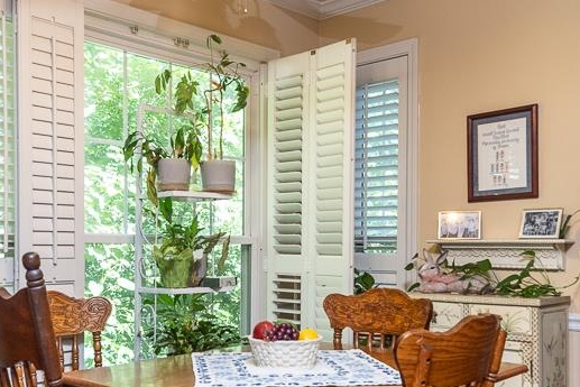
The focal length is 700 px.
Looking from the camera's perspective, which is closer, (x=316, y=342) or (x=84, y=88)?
(x=316, y=342)

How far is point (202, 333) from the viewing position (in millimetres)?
3207

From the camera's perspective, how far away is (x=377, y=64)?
3.94 metres

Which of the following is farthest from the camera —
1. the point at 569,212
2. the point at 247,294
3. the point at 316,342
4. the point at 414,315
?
the point at 247,294

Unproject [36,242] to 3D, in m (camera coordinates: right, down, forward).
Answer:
(-1.00, 0.20, 2.71)

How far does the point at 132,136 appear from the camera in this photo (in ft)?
10.5

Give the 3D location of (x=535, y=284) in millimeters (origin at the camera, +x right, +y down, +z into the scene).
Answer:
(1102, 419, 3168)

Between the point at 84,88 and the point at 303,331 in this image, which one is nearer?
the point at 303,331

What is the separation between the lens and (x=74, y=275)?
9.30ft

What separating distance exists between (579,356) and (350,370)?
1470mm

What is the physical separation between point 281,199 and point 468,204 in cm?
95

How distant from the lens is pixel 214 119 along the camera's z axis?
371 cm

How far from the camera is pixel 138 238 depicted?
3217 millimetres

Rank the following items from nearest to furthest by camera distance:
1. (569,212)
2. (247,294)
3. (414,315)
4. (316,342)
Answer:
(316,342) < (414,315) < (569,212) < (247,294)

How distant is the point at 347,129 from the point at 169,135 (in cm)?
85

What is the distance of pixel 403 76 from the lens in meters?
3.83

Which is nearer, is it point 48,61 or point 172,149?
point 48,61

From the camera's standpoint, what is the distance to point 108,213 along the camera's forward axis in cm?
318

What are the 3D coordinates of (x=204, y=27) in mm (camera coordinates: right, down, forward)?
(-424, -793, 3581)

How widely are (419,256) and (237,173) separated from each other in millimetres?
1053

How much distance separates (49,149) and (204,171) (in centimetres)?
71

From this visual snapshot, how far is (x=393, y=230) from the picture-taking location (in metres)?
3.74

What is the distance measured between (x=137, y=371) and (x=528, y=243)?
1912 millimetres
